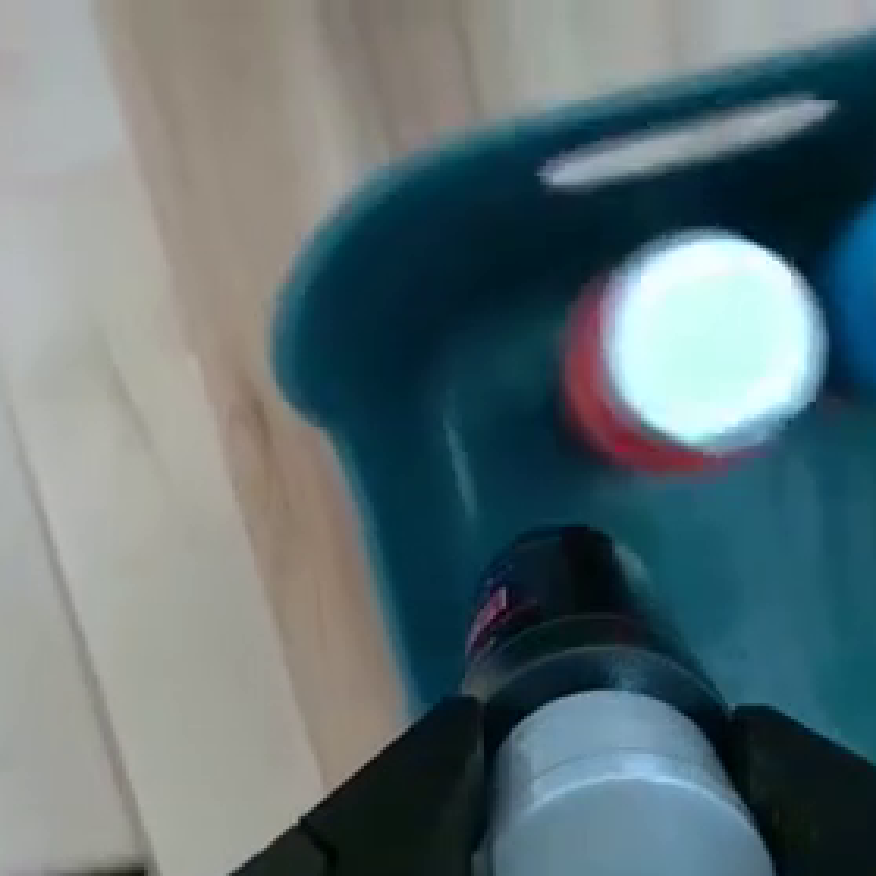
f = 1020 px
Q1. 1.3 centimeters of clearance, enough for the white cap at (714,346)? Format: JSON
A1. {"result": false}

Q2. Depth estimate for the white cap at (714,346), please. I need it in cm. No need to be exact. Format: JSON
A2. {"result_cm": 13}

